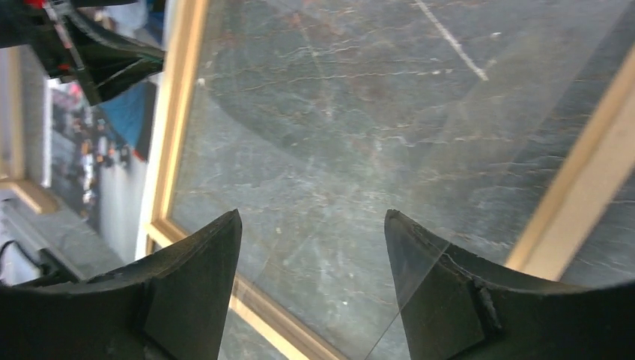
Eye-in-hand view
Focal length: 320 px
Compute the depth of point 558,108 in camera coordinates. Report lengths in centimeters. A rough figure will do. 16
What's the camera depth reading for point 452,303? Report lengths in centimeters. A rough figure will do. 8
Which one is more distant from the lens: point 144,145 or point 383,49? point 144,145
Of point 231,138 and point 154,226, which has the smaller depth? point 231,138
